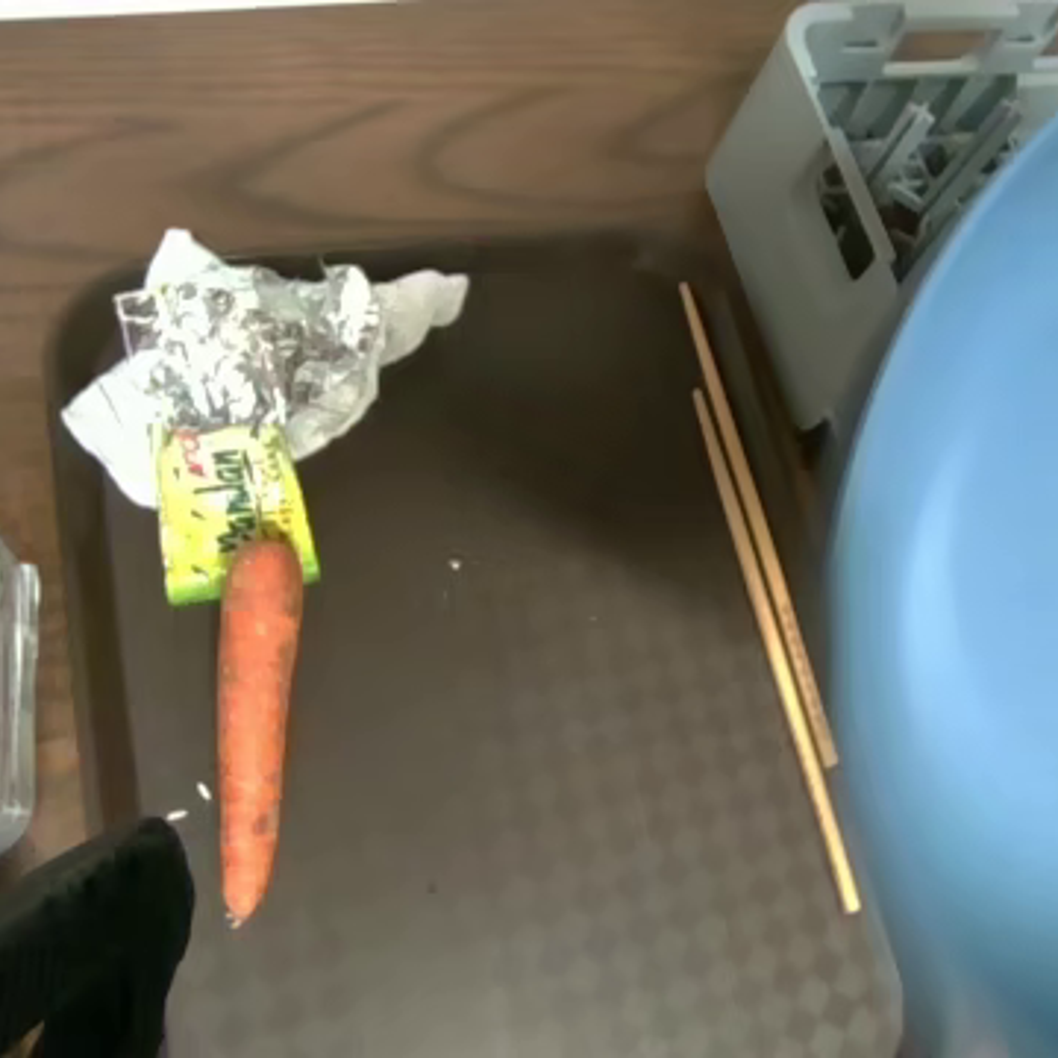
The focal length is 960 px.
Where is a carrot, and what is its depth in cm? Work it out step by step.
Location: (263, 603)
Endpoints: (229, 912), (269, 540)
Span in pixels = √((269 - 229)² + (912 - 540)²) = 374 px
True span ≈ 13.3 cm
Depth = focal length · true span / span in pixels = 960 · 13.3 / 374 = 34.1 cm
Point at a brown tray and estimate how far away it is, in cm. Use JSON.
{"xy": [551, 894], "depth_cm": 36.8}
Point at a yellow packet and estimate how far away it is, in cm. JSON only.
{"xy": [230, 501], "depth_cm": 37.4}
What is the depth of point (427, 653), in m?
0.387
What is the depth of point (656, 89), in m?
0.518
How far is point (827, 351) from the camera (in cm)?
43.2
